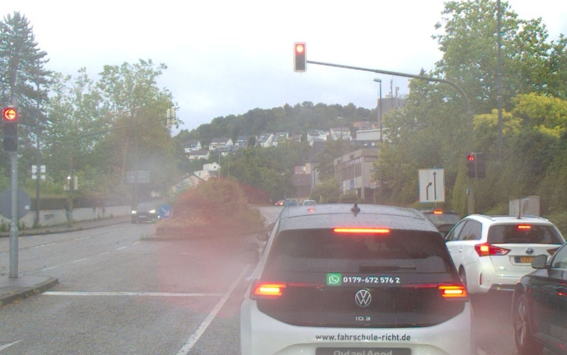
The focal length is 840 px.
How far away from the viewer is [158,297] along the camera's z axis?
566 inches

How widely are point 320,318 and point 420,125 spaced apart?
5135cm

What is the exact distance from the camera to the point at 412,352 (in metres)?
5.65

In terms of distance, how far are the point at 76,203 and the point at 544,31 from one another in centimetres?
3442

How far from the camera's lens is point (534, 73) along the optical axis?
52384 mm

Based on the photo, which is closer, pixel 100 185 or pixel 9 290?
pixel 9 290

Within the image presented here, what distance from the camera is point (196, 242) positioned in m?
33.5

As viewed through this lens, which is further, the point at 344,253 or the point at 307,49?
the point at 307,49

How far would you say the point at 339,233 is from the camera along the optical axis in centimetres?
577

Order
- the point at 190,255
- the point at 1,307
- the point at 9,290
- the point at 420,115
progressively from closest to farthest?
1. the point at 1,307
2. the point at 9,290
3. the point at 190,255
4. the point at 420,115

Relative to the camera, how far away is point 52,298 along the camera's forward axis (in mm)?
14261

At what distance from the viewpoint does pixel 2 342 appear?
9710 mm

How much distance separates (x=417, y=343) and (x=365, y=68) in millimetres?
24460

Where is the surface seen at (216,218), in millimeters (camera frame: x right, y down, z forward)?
(-3047, 1782, 38523)

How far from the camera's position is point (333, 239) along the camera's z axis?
5829 mm

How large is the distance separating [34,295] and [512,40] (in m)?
43.1

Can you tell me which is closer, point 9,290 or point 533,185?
point 9,290

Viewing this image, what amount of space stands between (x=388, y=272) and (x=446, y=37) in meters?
55.0

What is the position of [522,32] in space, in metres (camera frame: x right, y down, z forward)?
(16.31, -9.43, 57.07)

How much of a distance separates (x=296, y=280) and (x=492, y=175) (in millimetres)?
27523

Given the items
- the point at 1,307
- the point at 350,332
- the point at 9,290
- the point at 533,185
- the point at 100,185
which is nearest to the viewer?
the point at 350,332

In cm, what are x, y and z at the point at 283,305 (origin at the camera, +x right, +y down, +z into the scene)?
(0, 84, 576)

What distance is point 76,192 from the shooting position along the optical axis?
204ft
